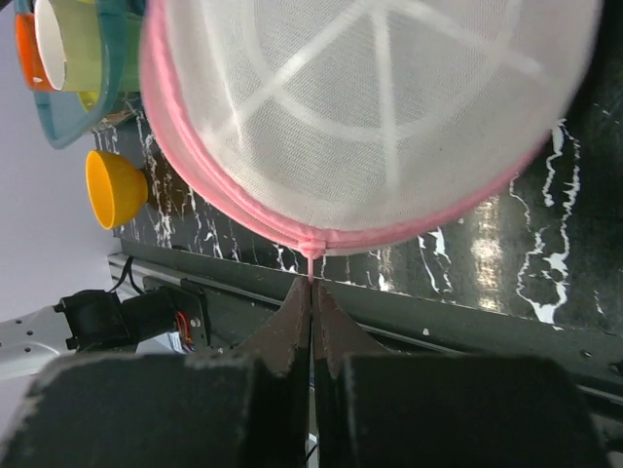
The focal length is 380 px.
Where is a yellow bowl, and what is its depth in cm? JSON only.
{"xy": [115, 186], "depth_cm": 49.8}
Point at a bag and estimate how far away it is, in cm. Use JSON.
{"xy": [370, 117], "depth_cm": 12.6}
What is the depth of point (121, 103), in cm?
43.7
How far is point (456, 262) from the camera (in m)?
0.23
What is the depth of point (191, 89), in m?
0.13
